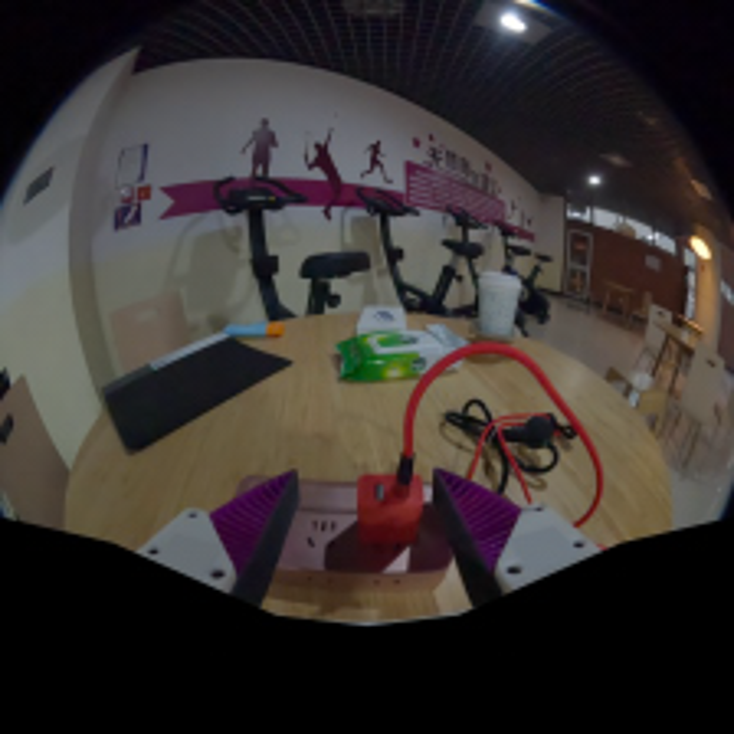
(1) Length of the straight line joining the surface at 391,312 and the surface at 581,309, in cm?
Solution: It's about 646 cm.
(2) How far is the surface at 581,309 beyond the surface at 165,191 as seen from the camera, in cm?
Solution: 382 cm behind.
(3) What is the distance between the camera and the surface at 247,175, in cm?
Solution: About 148 cm.
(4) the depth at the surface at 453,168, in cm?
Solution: 279 cm or so.
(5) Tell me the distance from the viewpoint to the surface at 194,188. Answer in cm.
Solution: I'd estimate 128 cm.
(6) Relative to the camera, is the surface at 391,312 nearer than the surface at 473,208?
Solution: yep
